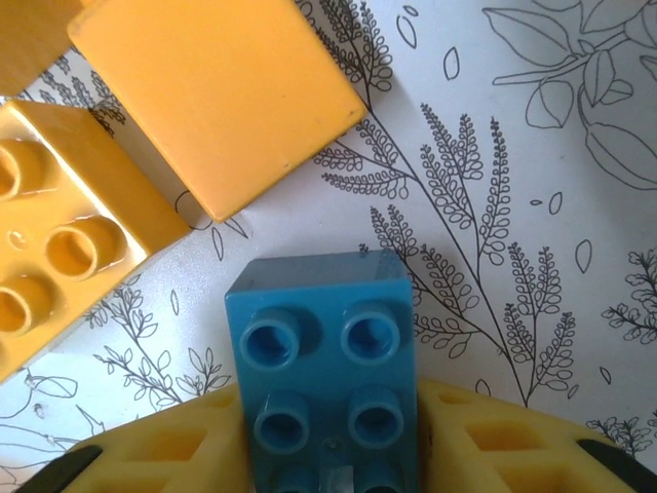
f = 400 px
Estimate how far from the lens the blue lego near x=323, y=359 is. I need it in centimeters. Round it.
Looks like 7 centimeters.
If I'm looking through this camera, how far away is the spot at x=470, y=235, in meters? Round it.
0.08 meters.
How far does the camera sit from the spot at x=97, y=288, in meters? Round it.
Maybe 0.07 meters.
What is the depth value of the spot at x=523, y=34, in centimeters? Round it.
The camera is 7 centimeters from the spot at x=523, y=34.
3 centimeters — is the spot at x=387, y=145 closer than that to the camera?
No.
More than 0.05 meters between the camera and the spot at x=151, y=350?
Yes.
